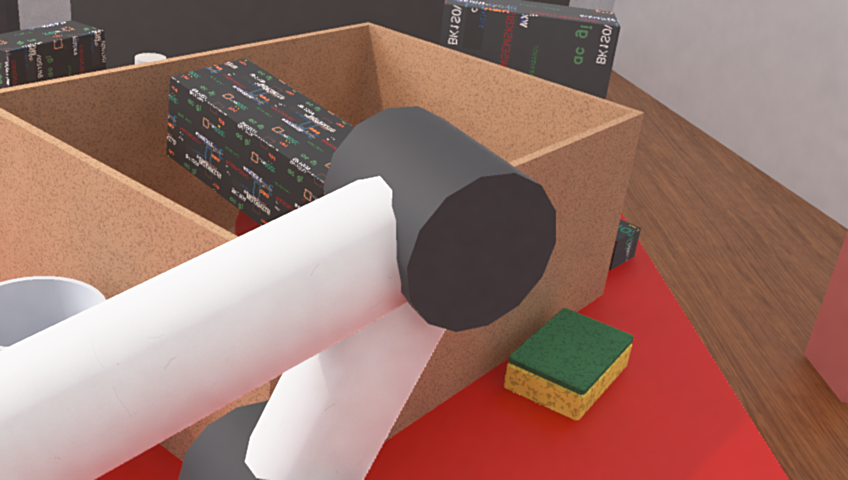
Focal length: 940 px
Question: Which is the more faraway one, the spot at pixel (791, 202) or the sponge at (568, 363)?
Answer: the spot at pixel (791, 202)

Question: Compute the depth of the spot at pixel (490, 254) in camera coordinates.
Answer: approx. 35.9cm

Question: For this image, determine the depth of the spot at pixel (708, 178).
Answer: approx. 355.4cm

